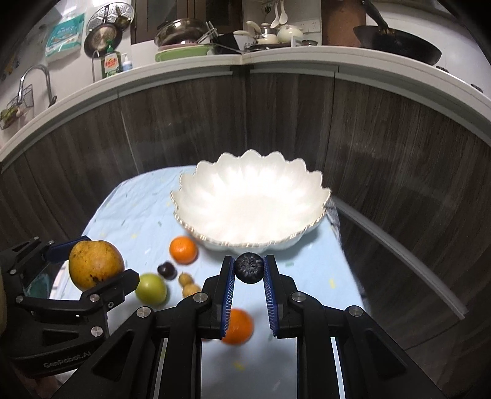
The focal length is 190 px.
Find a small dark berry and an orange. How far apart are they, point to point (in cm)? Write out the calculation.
Small dark berry: at (249, 268), depth: about 10.9 cm
Orange: at (183, 250), depth: about 27.4 cm
Offset in the image plane: about 10.3 cm
Depth offset = 27.4 - 10.9 = 16.5 cm
Distance = sqrt(offset in the image plane^2 + depth offset^2) = sqrt(10.3^2 + 16.5^2) = 19.5 cm
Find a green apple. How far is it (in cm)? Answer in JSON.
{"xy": [151, 288], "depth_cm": 21.0}
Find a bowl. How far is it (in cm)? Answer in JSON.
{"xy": [196, 196], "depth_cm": 37.9}
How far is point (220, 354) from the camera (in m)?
0.18
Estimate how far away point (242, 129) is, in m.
0.71
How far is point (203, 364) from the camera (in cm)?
16.7
